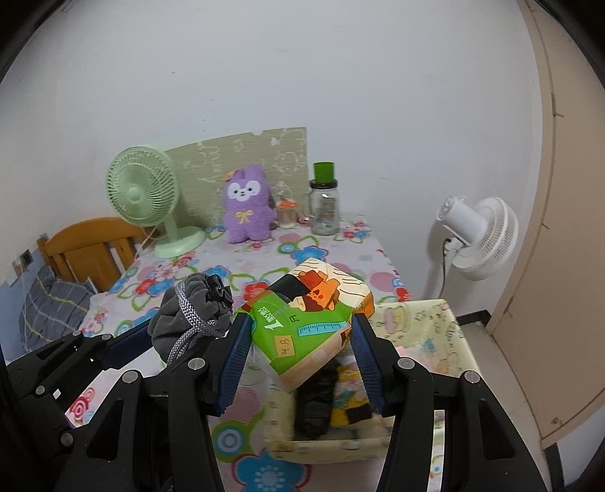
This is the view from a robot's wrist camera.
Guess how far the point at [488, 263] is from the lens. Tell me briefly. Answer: About 508 mm.
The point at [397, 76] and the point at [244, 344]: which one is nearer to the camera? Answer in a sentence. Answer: The point at [244, 344] is the nearer one.
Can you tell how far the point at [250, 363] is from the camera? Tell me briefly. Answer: Close to 308 mm.
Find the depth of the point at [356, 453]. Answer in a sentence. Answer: It's about 125 mm away.
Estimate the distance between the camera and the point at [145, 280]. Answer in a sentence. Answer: I'd estimate 506 mm.
